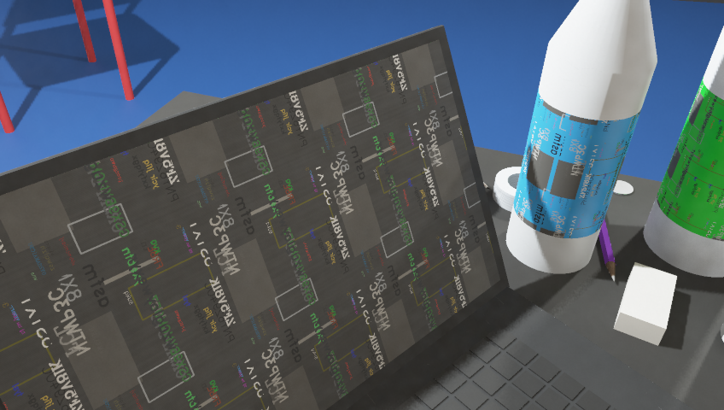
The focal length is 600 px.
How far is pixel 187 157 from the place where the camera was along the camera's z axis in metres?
0.32

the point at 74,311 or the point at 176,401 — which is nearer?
the point at 74,311

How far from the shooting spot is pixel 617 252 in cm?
54.3

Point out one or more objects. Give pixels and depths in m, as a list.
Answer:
- pencil [607, 250]: 0.532 m
- coin [623, 188]: 0.621 m
- block [646, 303]: 0.467 m

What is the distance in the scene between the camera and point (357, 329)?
0.40 m

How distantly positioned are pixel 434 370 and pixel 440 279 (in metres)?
0.06

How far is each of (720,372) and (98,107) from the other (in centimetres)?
198.3

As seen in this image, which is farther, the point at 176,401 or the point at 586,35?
the point at 586,35

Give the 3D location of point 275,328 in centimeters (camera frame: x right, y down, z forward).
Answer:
(-5.2, 7.4, 35.8)

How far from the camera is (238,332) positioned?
34.3cm

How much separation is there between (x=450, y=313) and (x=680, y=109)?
198.3cm

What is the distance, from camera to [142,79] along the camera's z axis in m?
2.17

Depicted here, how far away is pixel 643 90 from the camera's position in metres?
0.42

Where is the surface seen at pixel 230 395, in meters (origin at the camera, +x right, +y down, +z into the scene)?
(-0.075, 0.109, 0.342)

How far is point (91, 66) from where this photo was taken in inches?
88.70

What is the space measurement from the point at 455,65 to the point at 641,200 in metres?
1.81

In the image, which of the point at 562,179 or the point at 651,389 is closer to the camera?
the point at 651,389

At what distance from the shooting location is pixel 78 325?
0.29m
